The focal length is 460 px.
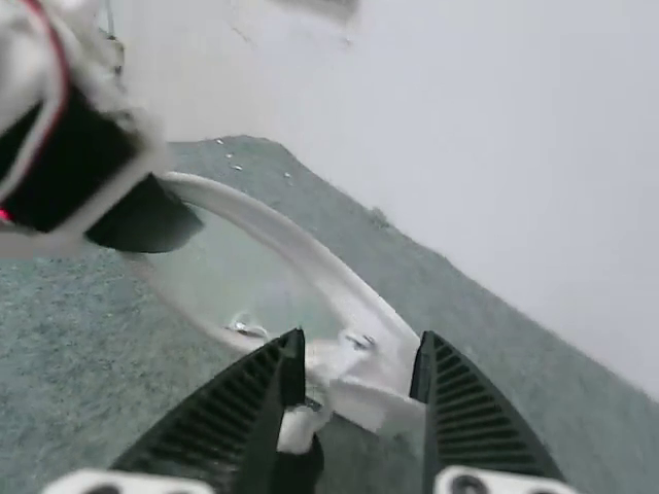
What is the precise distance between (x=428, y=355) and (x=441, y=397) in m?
0.02

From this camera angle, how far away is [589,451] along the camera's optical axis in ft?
1.04

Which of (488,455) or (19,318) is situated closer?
(488,455)

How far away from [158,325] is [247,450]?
0.26 m

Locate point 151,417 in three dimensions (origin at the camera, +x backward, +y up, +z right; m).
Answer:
(-0.270, -0.098, -0.108)

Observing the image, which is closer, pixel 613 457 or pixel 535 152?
pixel 613 457

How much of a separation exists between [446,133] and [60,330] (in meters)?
0.41

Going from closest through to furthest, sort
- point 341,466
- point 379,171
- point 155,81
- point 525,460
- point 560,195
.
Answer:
1. point 525,460
2. point 341,466
3. point 560,195
4. point 379,171
5. point 155,81

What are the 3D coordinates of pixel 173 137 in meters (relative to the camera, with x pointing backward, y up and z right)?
(-0.998, 0.236, -0.353)

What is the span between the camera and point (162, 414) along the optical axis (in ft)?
0.90

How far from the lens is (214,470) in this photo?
7.9 centimetres

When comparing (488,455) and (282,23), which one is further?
(282,23)

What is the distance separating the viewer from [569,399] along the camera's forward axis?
35.3 centimetres

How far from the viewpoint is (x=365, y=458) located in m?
0.28

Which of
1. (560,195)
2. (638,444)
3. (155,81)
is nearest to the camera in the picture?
(638,444)

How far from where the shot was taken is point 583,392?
1.196 ft

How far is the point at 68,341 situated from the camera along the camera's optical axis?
30.1 centimetres

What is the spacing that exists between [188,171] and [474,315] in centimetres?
32.4

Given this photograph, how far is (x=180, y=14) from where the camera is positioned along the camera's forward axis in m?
0.88

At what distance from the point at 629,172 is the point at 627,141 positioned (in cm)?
2.6

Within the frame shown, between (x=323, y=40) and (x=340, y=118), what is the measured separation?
10.7cm

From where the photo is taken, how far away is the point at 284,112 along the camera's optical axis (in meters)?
0.71

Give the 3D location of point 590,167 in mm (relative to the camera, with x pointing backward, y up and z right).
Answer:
(-415, 72, 224)
